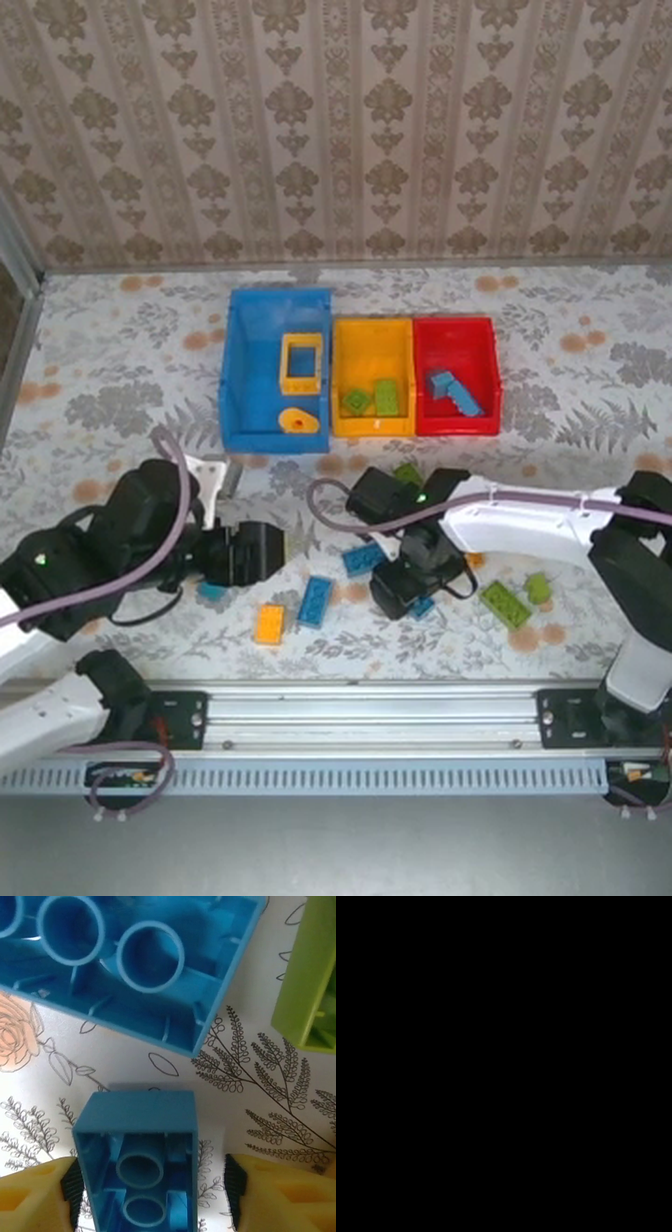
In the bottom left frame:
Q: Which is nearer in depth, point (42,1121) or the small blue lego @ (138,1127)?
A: the small blue lego @ (138,1127)
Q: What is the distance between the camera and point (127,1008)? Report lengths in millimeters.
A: 72mm
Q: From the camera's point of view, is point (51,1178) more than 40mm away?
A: yes
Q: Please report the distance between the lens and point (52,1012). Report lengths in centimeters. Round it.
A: 8cm
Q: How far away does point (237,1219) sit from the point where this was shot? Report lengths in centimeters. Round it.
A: 8cm
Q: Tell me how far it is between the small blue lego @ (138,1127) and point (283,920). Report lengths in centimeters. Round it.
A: 6cm
